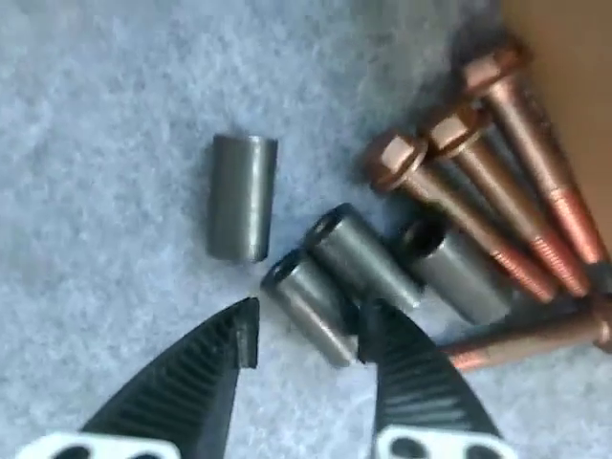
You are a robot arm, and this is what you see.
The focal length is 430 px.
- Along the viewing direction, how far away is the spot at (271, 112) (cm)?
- 10.9 cm
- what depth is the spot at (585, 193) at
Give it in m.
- 0.119 m
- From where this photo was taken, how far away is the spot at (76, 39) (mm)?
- 103 mm
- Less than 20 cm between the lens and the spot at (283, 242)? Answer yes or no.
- yes
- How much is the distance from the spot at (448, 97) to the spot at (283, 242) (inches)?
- 2.3 in
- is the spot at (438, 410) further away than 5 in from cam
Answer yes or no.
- no
